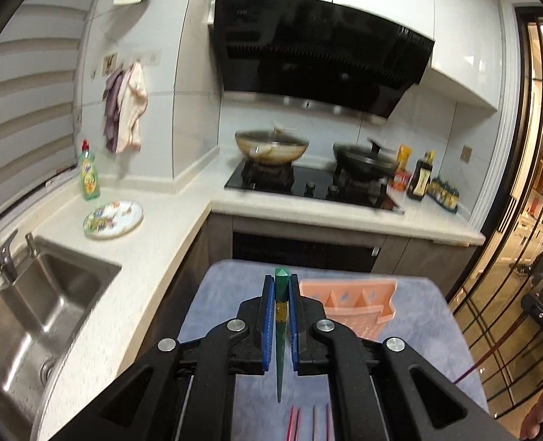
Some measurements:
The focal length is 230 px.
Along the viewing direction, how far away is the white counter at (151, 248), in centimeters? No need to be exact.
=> Around 50 centimeters.
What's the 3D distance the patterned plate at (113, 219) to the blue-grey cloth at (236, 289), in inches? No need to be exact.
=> Around 17 inches.
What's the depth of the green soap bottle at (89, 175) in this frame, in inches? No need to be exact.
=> Around 24 inches.
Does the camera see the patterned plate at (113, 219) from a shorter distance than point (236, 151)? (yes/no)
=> Yes.
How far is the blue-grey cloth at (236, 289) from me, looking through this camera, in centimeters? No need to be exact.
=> Around 52 centimeters.
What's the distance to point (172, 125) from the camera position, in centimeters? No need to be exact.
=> Around 65 centimeters.
